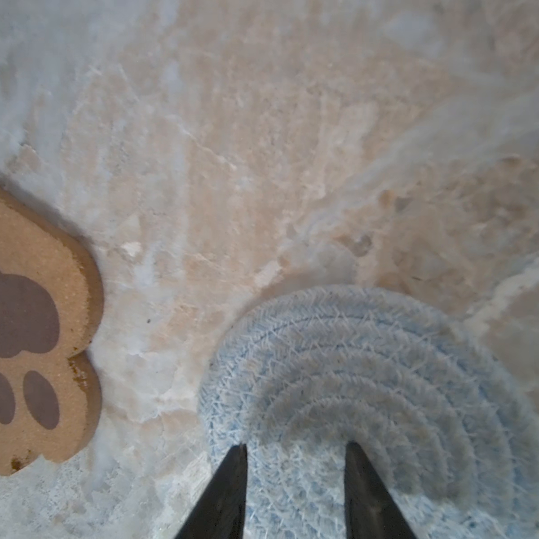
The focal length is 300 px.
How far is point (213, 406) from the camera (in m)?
0.12
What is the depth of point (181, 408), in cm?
12.4
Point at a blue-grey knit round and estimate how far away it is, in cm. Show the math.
Location: (341, 364)
Endpoints: (200, 412), (532, 412)
Apparent size = 532 - 200 = 332 px
Actual size: about 11.3 cm
Distance = focal length * actual size / apparent size = 300 * 11.3 / 332 = 10.2 cm
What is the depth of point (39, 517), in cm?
16.3
